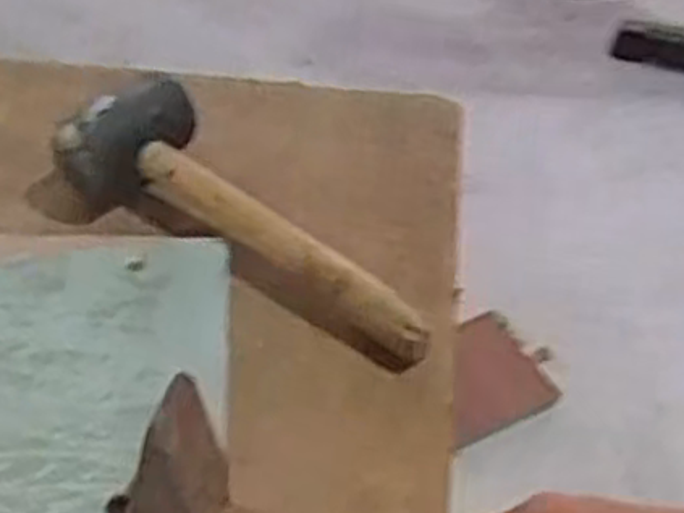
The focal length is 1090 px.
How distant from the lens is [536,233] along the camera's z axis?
1.448 metres

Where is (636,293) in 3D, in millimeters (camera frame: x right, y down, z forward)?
(354, 44, 1358)

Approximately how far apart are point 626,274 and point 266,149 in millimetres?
796

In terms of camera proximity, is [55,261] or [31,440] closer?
[31,440]

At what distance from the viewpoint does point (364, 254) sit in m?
0.645

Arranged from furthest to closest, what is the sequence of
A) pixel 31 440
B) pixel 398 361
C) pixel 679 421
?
pixel 679 421 > pixel 398 361 > pixel 31 440

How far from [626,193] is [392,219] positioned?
0.916 metres

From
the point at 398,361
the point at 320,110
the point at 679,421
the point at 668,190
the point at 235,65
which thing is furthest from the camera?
the point at 235,65

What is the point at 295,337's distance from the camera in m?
0.587

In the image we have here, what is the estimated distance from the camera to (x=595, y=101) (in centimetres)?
168.8

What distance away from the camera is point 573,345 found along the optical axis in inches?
51.48

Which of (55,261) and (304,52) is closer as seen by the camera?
(55,261)

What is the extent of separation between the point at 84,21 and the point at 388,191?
1.297 meters

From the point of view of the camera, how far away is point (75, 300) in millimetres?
581

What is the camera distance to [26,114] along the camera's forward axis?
701 millimetres

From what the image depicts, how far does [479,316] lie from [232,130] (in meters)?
0.670

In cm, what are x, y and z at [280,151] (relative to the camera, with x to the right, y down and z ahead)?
(-4.0, -6.8, 69.9)

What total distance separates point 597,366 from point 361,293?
758 millimetres

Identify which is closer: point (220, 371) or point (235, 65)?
point (220, 371)

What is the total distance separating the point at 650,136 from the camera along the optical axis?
1616 mm

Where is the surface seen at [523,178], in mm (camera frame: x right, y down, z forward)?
(251, -109, 1545)

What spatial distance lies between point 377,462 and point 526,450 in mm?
725

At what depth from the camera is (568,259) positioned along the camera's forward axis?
1403 mm
